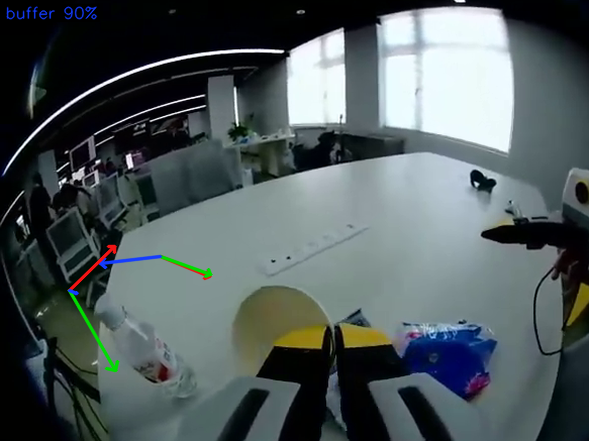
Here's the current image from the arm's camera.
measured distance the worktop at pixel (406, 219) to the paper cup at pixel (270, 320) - 55.2 cm
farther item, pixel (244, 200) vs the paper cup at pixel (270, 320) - Pixel (244, 200)
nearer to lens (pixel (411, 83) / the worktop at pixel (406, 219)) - The worktop at pixel (406, 219)
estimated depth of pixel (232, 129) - 328.6 cm
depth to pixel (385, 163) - 119.2 cm
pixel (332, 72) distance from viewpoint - 289.3 cm
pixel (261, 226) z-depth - 60.7 cm
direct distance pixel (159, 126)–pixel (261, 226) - 604.5 cm
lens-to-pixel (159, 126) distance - 460.7 cm
